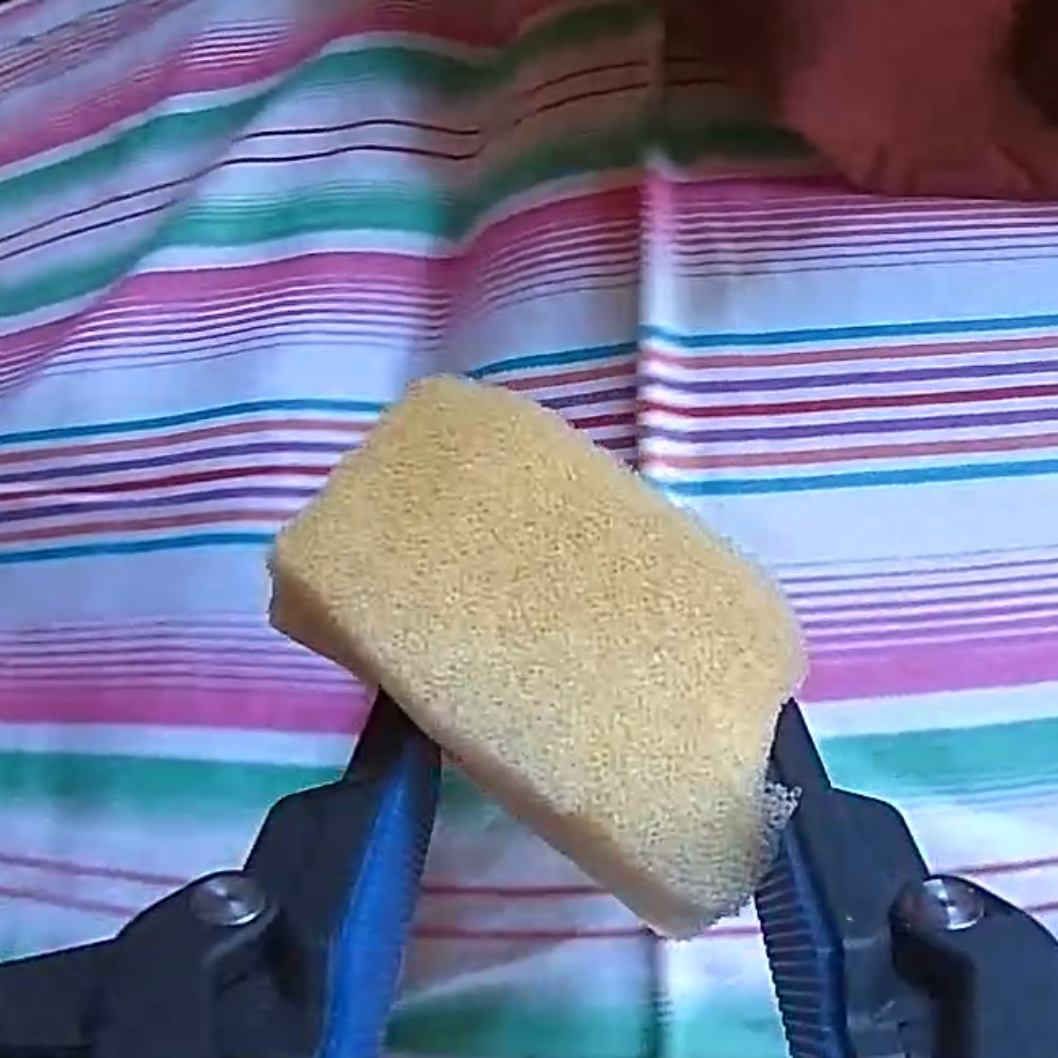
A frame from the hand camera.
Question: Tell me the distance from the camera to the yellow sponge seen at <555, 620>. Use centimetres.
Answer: 10.0 centimeters.

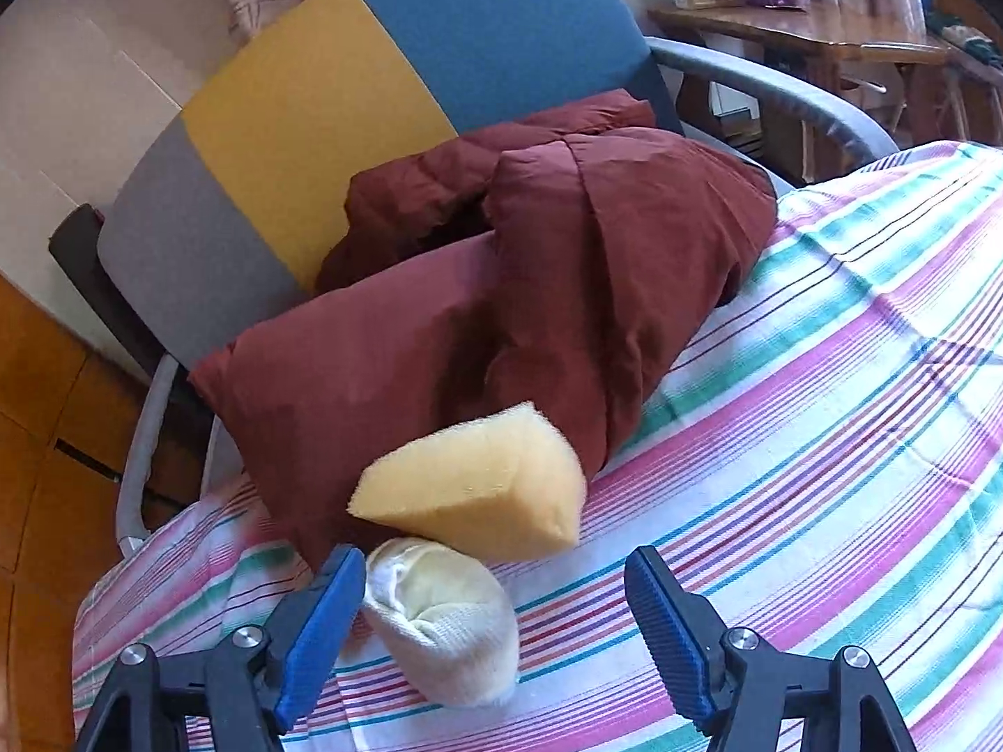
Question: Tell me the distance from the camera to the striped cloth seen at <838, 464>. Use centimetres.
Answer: 14.5 centimeters.

